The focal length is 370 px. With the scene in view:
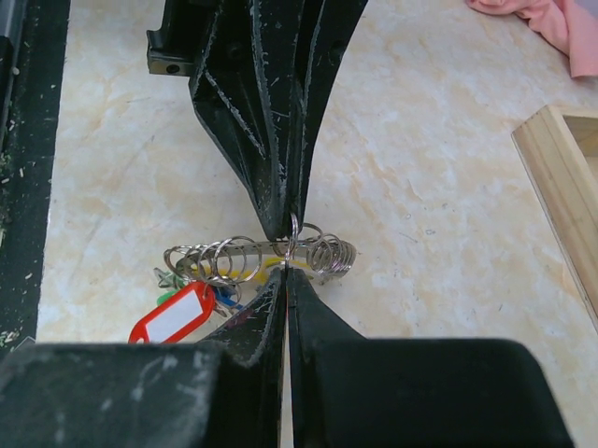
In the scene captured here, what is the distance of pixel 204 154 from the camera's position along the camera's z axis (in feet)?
1.013

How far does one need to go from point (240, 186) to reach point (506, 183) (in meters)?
0.291

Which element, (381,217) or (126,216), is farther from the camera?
(381,217)

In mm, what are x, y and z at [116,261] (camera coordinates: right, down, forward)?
(-127, 24, 254)

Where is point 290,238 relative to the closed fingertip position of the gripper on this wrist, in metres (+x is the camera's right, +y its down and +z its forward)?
(0.000, -0.015, 0.015)

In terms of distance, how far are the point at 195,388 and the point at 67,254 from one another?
26.2 cm

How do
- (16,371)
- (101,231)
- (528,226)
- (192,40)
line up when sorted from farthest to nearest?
(528,226), (101,231), (192,40), (16,371)

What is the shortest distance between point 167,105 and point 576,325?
16.87 inches

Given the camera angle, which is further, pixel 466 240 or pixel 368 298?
pixel 466 240

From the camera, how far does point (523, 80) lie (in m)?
0.491

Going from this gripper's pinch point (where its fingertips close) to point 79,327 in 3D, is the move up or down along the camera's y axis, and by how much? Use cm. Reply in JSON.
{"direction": "down", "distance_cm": 4.4}

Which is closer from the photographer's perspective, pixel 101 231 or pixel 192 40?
pixel 192 40

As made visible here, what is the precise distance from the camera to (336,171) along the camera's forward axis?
340 millimetres

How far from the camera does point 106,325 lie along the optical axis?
23.6 cm

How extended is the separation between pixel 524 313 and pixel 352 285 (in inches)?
6.70

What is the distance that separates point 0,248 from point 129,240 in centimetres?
8.6

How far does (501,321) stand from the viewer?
321 millimetres

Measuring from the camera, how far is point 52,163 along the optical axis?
285 millimetres

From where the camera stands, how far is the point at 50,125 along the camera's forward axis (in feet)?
0.977

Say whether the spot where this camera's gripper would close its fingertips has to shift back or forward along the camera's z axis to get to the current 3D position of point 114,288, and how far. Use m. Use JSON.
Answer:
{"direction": "forward", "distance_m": 0.098}

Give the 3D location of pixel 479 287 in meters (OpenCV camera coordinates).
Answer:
(0.164, 0.055, 0.330)

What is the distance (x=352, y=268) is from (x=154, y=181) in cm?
17.3

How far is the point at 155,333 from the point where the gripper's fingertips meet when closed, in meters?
0.076

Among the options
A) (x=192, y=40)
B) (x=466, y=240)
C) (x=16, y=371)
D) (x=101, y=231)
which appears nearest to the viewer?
(x=16, y=371)

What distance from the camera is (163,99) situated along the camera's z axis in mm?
320

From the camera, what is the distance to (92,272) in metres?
0.247

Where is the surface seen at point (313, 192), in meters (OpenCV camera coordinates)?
(0.013, -0.030, 0.322)
